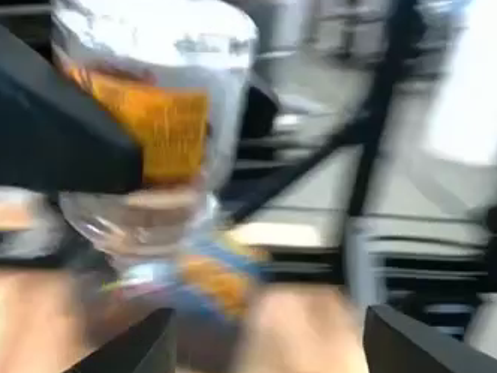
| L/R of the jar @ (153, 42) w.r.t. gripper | Left |
